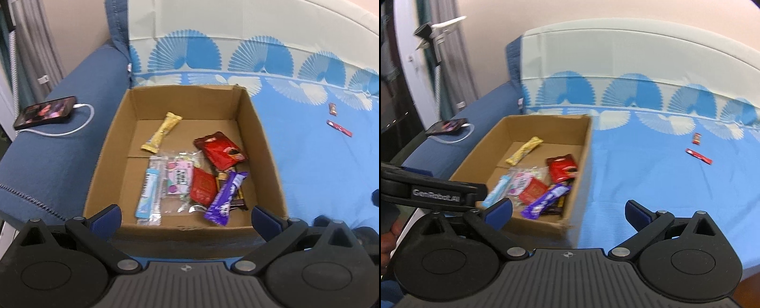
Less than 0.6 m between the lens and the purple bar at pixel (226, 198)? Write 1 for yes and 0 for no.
1
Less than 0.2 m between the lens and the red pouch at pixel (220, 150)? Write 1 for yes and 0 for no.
0
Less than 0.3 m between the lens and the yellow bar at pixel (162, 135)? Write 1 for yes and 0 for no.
0
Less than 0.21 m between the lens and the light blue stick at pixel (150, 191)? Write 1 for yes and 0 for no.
0
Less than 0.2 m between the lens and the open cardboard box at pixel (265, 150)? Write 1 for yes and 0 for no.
0
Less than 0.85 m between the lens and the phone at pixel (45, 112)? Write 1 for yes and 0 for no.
1
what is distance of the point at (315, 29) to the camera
0.568 m
